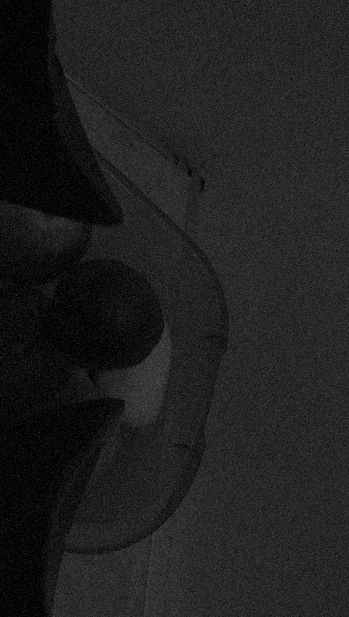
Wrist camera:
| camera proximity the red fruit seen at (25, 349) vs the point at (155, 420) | The red fruit seen at (25, 349) |
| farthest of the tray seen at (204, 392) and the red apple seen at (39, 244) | The tray |
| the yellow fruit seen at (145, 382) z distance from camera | 246 mm |
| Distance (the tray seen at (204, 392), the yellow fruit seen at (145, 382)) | 51 mm |
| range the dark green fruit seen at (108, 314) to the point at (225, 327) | 158 mm |
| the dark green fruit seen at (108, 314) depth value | 155 mm |
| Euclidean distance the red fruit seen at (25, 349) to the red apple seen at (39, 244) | 56 mm |
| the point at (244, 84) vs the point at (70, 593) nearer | The point at (70, 593) |
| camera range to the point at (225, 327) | 291 mm |
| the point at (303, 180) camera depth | 342 mm |
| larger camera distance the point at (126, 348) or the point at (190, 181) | The point at (190, 181) |
